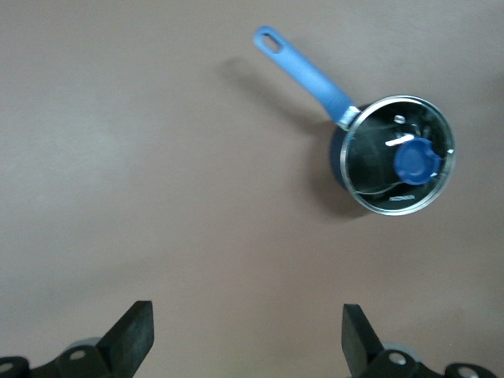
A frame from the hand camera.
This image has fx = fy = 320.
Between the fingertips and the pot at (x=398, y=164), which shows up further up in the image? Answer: The pot at (x=398, y=164).
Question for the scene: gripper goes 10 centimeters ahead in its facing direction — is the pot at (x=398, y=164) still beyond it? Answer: Yes.
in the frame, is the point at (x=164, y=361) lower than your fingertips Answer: Yes.
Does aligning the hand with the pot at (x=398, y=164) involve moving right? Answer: Yes.
